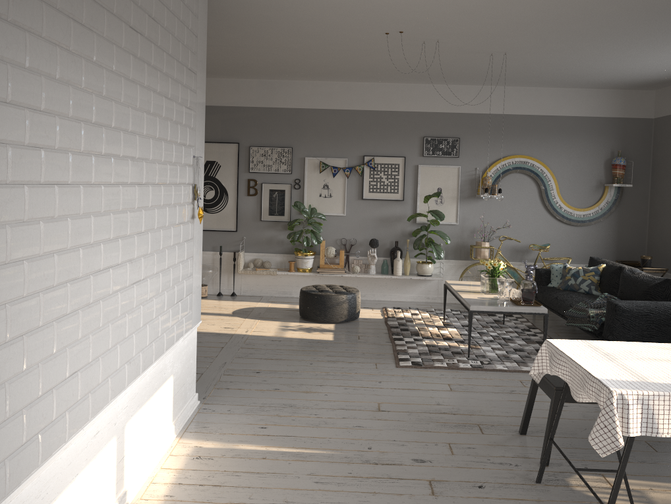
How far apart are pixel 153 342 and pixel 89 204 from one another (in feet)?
3.67

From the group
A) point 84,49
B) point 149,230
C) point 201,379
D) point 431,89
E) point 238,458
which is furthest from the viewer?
point 431,89

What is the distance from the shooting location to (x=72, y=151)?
6.98 ft

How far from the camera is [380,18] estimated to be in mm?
4789

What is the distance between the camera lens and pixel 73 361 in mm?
2230

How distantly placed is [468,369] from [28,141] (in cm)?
421

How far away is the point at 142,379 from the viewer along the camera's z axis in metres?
3.09

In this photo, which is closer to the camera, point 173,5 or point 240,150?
point 173,5

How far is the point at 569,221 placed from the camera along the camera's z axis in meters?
7.98

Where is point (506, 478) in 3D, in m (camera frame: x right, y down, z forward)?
(0.94, 1.24, 3.31)

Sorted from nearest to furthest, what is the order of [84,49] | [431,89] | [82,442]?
1. [84,49]
2. [82,442]
3. [431,89]

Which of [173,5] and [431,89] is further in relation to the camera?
[431,89]

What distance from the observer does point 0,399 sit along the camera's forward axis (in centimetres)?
177

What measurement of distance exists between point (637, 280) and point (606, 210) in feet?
7.10

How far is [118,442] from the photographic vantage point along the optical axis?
2808 mm

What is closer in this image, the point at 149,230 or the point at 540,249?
the point at 149,230

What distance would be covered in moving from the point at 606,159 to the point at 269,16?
5310 mm

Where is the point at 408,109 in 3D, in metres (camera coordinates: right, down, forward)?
(1.01, -1.95, 7.90)

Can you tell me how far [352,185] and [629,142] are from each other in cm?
382

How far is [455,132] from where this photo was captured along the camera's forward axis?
26.0 ft

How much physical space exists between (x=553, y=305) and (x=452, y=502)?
4.22m

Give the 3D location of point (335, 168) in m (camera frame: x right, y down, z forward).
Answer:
(0.00, -1.15, 7.96)

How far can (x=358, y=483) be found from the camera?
3.20 meters
